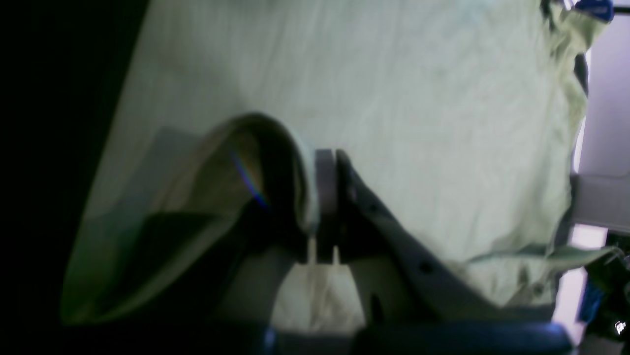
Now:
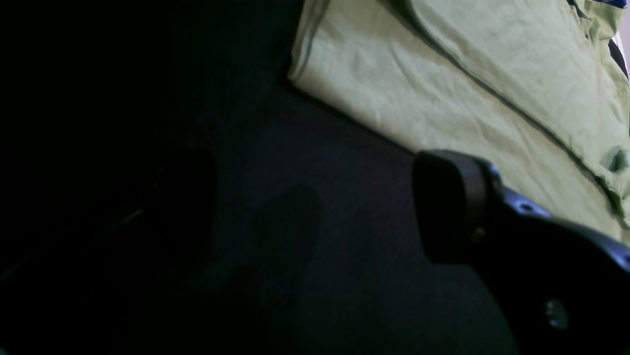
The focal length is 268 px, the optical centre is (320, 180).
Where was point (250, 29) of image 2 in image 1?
[32, 138]
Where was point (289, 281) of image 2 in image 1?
out of view
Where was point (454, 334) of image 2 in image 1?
out of view
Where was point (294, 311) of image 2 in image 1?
out of view
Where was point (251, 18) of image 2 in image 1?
[34, 117]
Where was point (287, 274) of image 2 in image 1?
out of view
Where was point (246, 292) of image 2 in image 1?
out of view
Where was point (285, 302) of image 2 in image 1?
out of view
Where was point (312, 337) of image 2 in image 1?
out of view
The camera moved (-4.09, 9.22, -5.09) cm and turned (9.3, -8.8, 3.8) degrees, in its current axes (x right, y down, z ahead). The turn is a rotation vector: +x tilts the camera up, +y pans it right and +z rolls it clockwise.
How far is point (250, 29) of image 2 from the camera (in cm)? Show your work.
Match in image 1: (32, 138)
Lens distortion: small
Without the rotation = (32, 138) rotated by (-9.3, 8.8, -3.8) degrees = (109, 200)
Disparity in y = 200 - 29 = 171 px
Pixels from centre = 200 - 180 = 20 px
Depth = (focal length * move down - pixels from centre * move ahead) / disparity = (268 * 9.22 - 20 * (-5.09)) / 171 = (2470.96 - (-101.8)) / 171 = 2572.76 / 171 = 15.0 cm
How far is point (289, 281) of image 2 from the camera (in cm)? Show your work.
Match in image 1: out of view, so can't triangulate
Depth: about 14.2 cm
